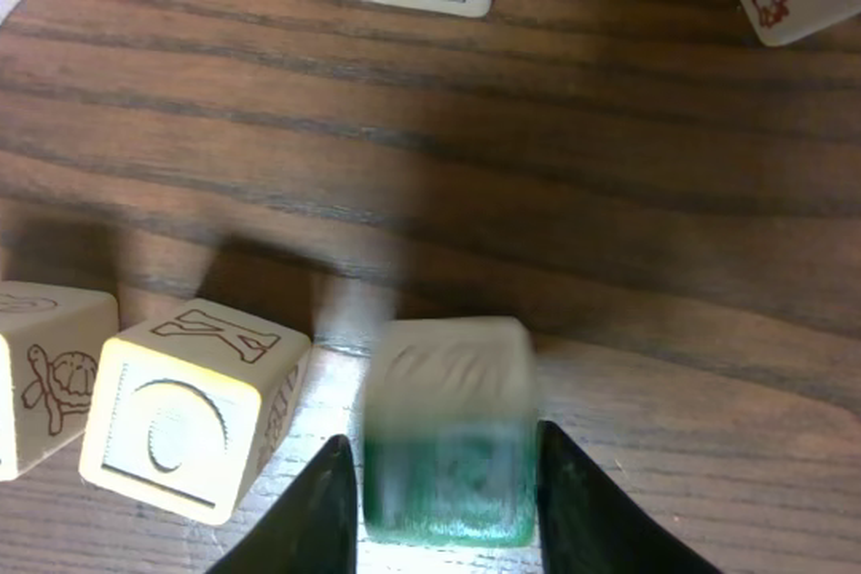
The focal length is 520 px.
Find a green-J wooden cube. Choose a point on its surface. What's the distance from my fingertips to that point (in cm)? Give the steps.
Where the fingertips would meet: pixel (428, 474), depth ≈ 9.5 cm
Green-J wooden cube: pixel (452, 391), depth ≈ 9.0 cm
Ahead = object depth - fingertip depth = 9.0 - 9.5 = -0.5 cm
Right of the fingertips ≈ 0.4 cm
Down from the fingertips ≈ -1.6 cm
Total distance = √(ahead² + right² + down²) = √((-0.5)² + 0.4² + (-1.6)²) = 1.7 cm
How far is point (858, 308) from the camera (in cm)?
10.8
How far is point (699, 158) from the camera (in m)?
0.105
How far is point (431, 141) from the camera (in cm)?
10.8
